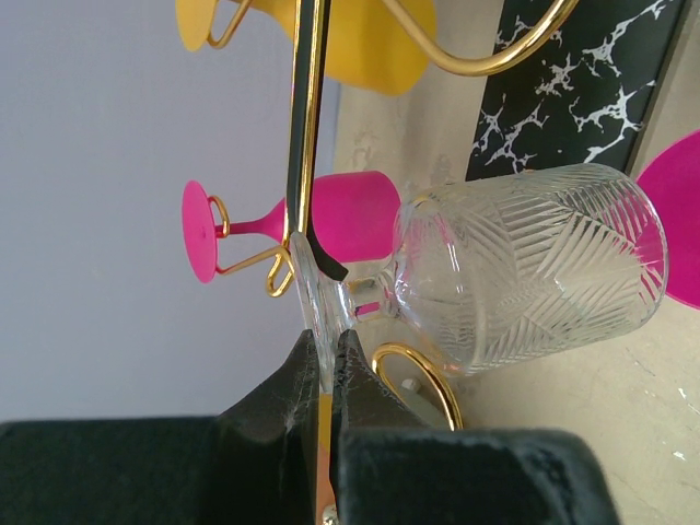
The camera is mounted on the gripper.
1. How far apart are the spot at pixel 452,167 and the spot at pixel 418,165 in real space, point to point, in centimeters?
About 5 cm
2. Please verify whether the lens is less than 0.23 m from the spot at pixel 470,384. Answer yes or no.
No
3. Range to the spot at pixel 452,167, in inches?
About 18 in
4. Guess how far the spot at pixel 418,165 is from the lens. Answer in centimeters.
About 50 cm
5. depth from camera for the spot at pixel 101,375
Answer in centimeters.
About 52 cm
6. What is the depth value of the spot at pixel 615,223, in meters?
About 0.13 m
